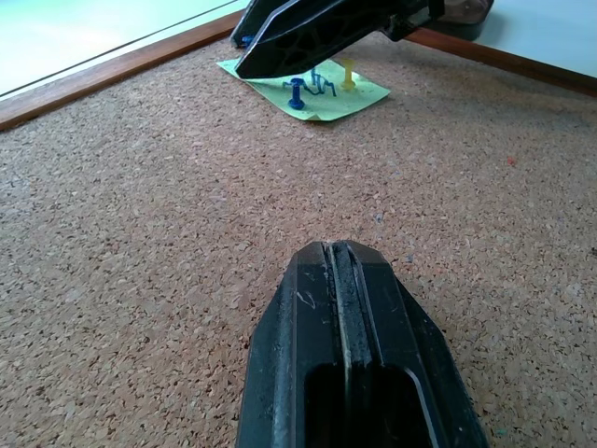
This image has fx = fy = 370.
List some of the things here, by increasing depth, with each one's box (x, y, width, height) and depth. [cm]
blue push pin: [288, 77, 17, 33], 16.7 cm
green paper note: [218, 59, 172, 62], 16.8 cm
yellow push pin: [340, 59, 15, 32], 18.2 cm

